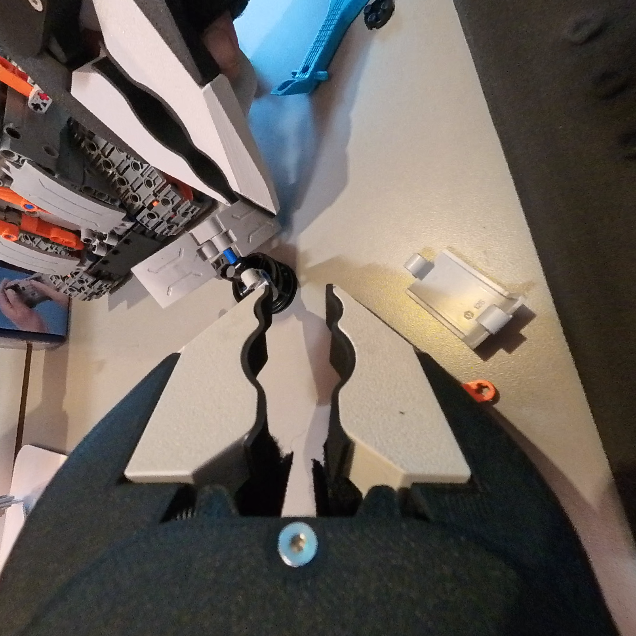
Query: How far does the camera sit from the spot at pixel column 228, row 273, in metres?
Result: Around 0.161 metres.
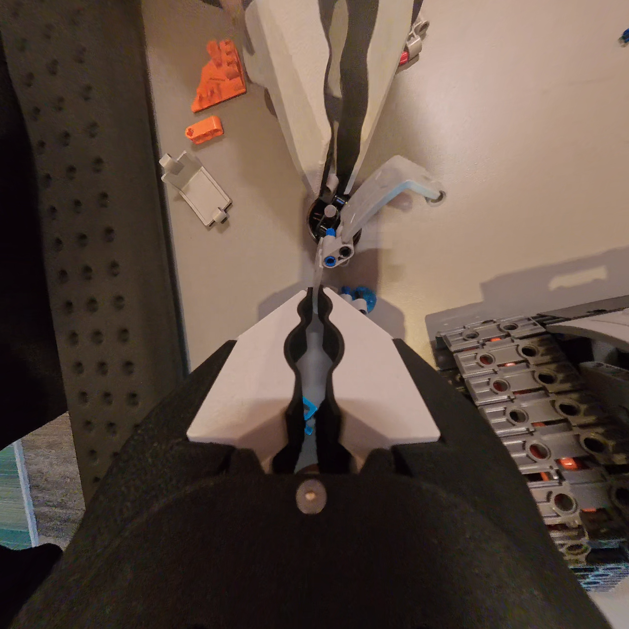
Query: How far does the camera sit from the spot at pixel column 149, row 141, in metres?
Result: Around 0.174 metres.
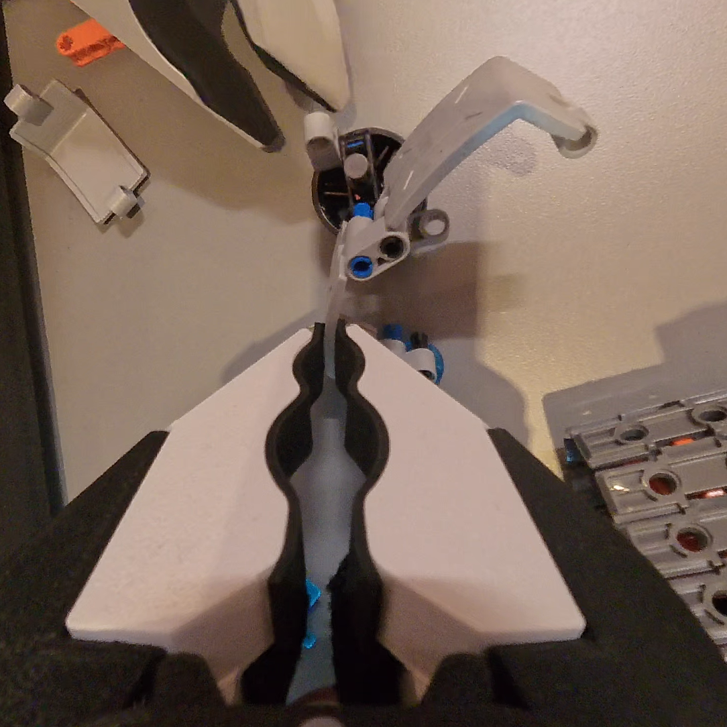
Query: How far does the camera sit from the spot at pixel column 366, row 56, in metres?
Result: Around 0.165 metres.
